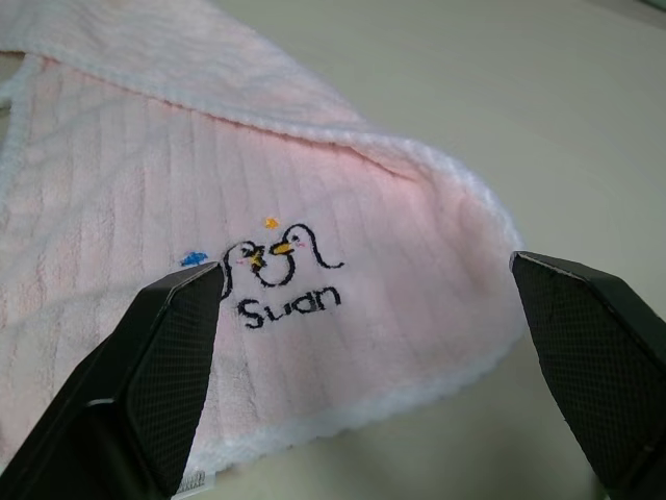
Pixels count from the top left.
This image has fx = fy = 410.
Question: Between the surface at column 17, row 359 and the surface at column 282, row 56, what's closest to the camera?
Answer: the surface at column 17, row 359

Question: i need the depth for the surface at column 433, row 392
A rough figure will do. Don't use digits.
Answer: six inches

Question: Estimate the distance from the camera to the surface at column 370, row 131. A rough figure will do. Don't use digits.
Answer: nine inches

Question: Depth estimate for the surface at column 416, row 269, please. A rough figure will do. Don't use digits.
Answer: seven inches

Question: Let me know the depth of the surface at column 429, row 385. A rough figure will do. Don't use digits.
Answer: six inches

